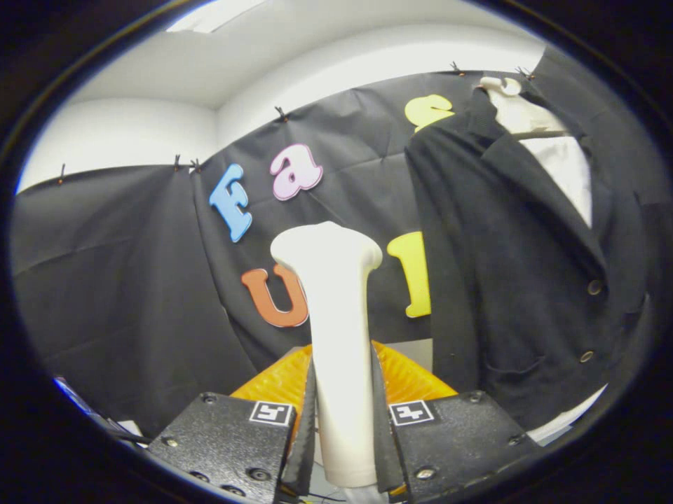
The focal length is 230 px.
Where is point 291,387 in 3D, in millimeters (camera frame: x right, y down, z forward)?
(-22, 72, 85)

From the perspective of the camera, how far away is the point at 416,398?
0.070 m

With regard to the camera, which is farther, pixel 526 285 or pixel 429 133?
pixel 429 133

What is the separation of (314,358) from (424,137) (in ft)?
0.990

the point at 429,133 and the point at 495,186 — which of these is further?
the point at 429,133

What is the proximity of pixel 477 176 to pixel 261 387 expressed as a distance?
11.34 inches

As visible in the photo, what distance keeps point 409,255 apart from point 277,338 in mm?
644

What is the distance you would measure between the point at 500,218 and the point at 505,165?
0.241 feet

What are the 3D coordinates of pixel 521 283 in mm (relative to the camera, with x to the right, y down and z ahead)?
(204, 39, 184)

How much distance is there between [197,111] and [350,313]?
158.0cm

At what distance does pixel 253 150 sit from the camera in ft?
2.582

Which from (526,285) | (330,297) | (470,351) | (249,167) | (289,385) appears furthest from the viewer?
(249,167)

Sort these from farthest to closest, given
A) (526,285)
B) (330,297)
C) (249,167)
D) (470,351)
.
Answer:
(249,167) → (470,351) → (526,285) → (330,297)

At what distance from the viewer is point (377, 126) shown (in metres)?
0.643

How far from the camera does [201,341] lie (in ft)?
2.391

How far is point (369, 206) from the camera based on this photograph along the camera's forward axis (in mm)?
676

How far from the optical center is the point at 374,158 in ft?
2.167

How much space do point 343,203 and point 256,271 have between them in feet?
1.430

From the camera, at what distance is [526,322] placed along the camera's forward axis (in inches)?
6.98

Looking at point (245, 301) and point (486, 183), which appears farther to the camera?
point (245, 301)

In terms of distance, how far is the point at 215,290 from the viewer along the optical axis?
2.847 feet

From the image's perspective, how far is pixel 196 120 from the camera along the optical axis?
911 millimetres

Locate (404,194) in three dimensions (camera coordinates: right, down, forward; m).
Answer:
(0.205, -0.201, 0.640)
